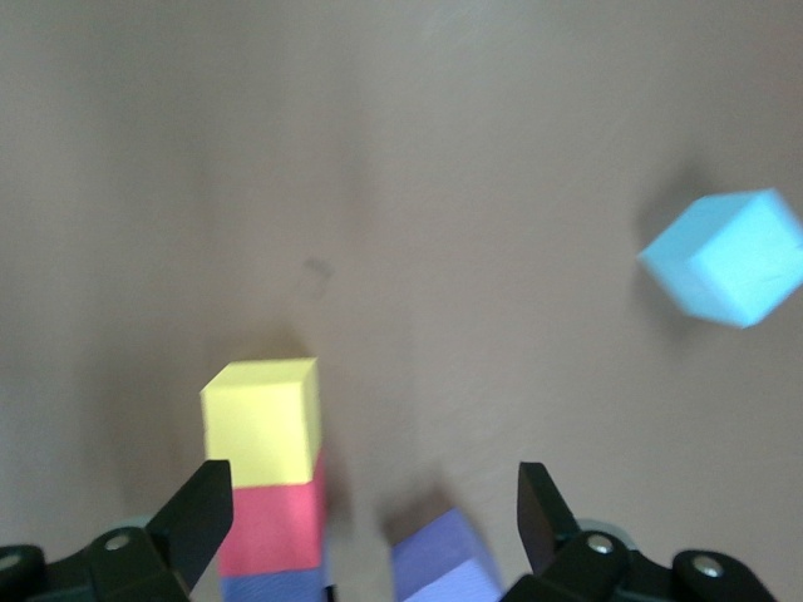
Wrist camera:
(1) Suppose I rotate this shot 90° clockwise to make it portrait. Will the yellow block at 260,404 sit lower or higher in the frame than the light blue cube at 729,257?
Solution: Higher.
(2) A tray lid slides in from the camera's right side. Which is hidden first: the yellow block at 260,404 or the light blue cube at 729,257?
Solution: The light blue cube.
